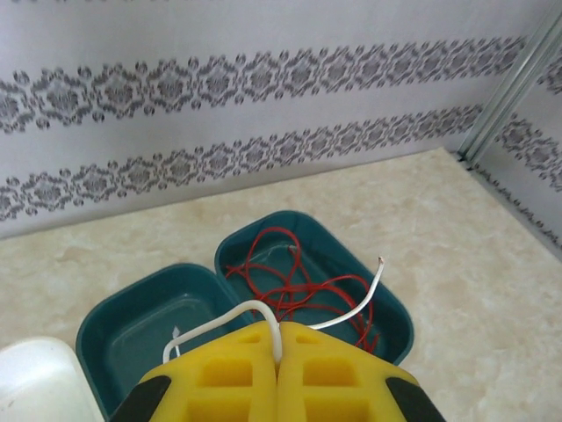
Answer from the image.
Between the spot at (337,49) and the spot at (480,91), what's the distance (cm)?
They're about 36.4 cm apart.

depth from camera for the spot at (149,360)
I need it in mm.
Depth: 405 mm.

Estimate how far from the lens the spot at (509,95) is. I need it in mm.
The spot at (509,95) sits about 667 mm away.

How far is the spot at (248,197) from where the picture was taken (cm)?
Depth: 59.5 cm.

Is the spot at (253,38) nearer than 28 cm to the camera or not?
no

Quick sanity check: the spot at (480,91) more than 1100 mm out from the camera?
no

